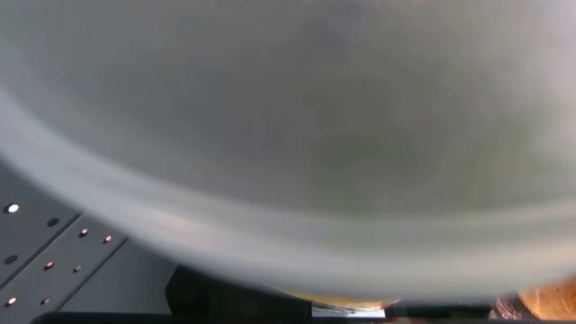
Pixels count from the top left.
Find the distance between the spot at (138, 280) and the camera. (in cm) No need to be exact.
Approx. 21 centimetres.
